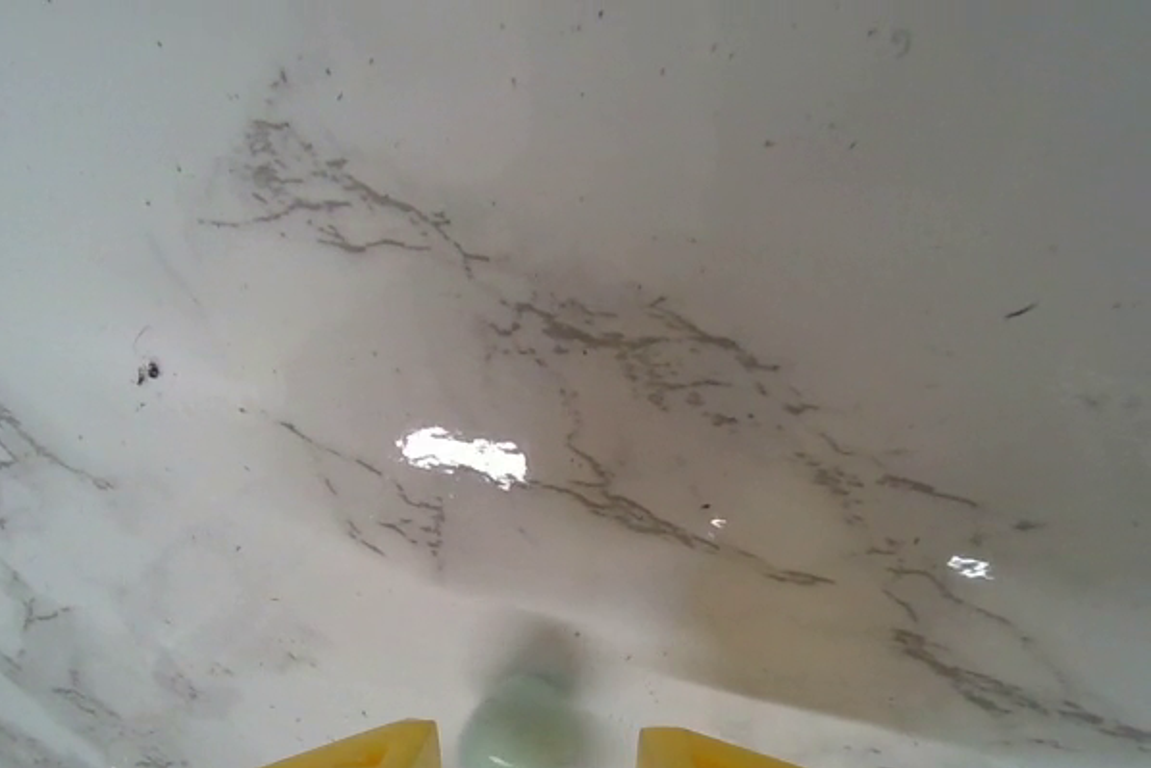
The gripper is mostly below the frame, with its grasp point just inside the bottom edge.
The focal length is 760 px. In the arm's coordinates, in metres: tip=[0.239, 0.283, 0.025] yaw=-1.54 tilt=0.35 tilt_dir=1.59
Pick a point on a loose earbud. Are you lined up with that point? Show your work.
Loose earbud: pixel (518, 747)
Going straight down, the gripper lands at: (582, 665)
Offset right in the picture ~ -0.008 m
Offset up in the picture ~ -0.016 m
Picture right, in the arm's axes = (cos(yaw), sin(yaw)) = (cos(-1.54), sin(-1.54)) = (0.031, -1.000)
Picture up, in the arm's axes = (-sin(yaw), cos(yaw)) = (1.000, 0.031)
Move = offset right * picture right + offset up * picture up = -0.008 * (0.031, -1.000) + (-0.016) * (1.000, 0.031) = (-0.016, 0.008) m
Goal = tip + move = (0.239, 0.283) + (-0.016, 0.008) = (0.223, 0.291) m
Distance to move = sqrt((-0.016)**2 + 0.008**2) = 0.018 m
Lined up (within 0.02 m)? 0.018 < 0.02, so yes
